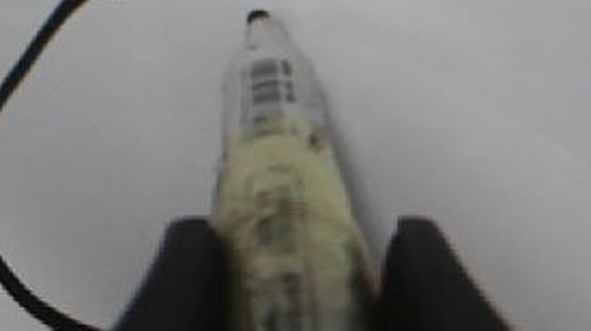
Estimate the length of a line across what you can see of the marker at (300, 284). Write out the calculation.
Actual size ~ 1.4 cm
Edges: (230, 286), (374, 283)
Apparent size = sqrt((374 - 230)**2 + (286 - 283)**2) = 144 px
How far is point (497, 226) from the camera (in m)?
0.166
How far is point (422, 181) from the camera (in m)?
0.172
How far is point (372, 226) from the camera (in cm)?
17.6
